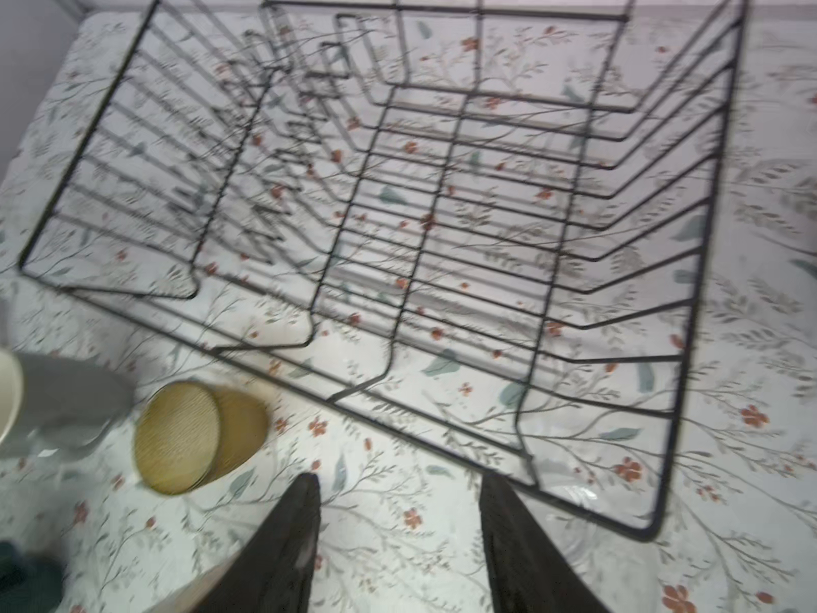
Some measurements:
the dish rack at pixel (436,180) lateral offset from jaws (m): 0.03 right
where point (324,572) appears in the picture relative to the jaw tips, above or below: below
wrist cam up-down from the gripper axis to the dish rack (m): 0.04 up
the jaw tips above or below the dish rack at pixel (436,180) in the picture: below
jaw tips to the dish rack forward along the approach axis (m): 0.29
